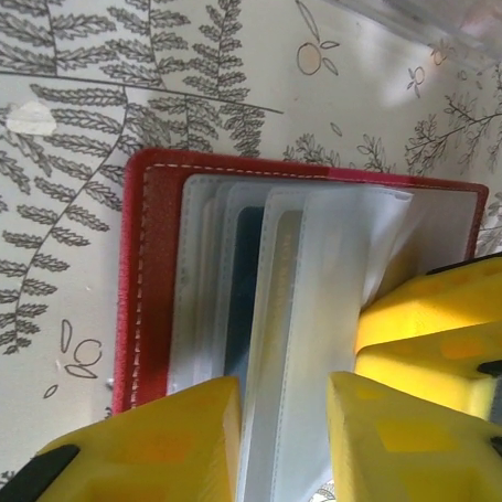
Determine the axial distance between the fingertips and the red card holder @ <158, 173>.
~0.5 inches

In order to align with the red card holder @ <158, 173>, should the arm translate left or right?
left

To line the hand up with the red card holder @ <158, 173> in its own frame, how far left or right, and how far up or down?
1.0 inches left; 1.8 inches up

